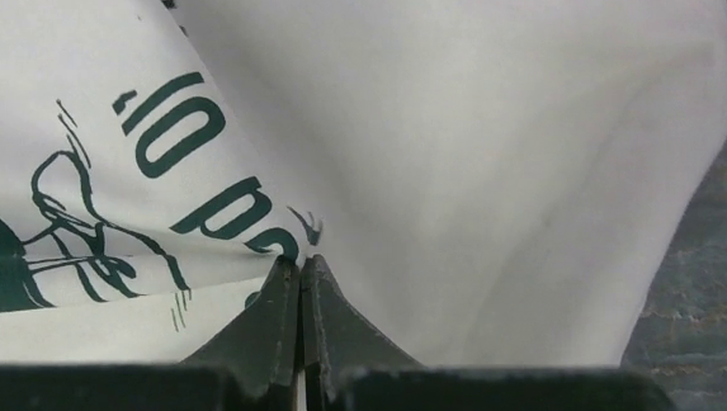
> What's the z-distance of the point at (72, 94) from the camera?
17.0cm.
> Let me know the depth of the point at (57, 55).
Maybe 16.9cm.
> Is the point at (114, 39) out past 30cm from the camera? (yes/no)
No
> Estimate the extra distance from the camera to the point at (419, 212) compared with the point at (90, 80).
By about 2.9cm.
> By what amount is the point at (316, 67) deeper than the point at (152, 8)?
Estimated 2.7cm.
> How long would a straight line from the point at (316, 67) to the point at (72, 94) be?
roughly 8.2cm
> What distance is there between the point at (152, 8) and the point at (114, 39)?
Close to 1.6cm.
